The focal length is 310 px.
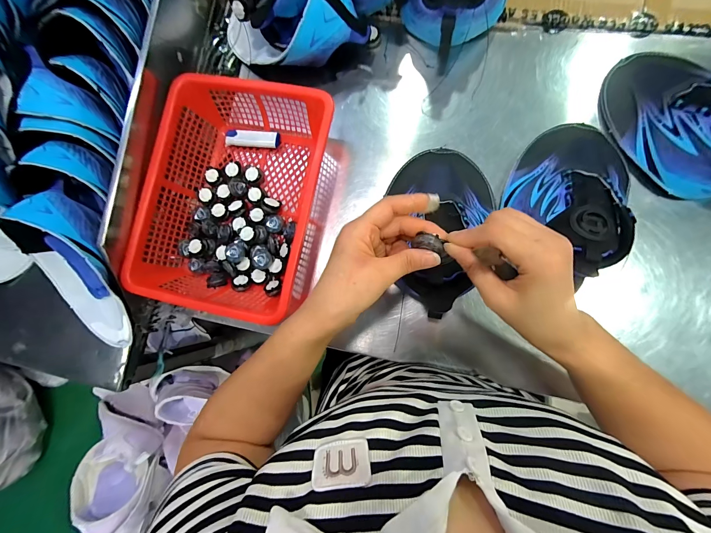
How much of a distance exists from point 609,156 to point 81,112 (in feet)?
2.236

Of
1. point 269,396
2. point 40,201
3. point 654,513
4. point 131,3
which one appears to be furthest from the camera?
point 131,3

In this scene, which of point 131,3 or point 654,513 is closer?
point 654,513

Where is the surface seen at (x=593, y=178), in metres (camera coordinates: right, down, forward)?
(0.288, -0.106, 0.369)

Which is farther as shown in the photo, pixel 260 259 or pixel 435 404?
pixel 260 259

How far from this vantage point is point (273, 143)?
1.495 ft

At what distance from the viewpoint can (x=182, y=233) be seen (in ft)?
1.485

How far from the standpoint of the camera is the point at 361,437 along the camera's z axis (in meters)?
0.226

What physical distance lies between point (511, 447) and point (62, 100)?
610mm

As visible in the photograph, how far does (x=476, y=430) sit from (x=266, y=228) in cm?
35.3

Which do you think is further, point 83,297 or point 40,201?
point 83,297

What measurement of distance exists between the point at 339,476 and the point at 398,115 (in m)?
0.448

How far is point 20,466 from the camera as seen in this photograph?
1.126 m

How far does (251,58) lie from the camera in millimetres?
461

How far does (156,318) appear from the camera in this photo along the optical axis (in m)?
0.475

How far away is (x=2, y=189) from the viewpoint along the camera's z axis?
0.376 metres

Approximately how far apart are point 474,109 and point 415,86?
9.5cm

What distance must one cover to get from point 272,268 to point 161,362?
0.907ft

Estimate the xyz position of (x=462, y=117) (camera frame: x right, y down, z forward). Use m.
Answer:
(0.152, -0.212, 0.433)

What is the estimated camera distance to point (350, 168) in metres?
0.451

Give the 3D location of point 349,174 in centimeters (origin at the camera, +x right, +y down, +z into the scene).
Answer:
(-0.8, -13.5, 45.1)

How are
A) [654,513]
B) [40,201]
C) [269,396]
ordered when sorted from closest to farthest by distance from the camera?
[654,513] < [269,396] < [40,201]

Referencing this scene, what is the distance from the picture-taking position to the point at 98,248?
14.63 inches
